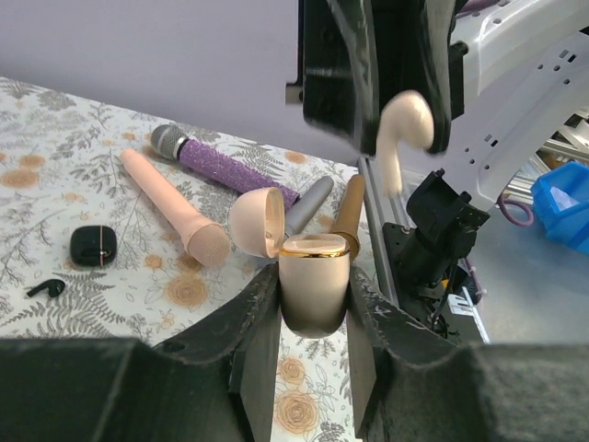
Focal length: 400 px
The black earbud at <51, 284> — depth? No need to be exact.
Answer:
Roughly 39 cm
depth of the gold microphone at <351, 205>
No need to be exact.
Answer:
Roughly 60 cm
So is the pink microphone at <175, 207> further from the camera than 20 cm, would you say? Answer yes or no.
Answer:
Yes
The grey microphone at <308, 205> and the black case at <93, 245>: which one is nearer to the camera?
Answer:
The black case
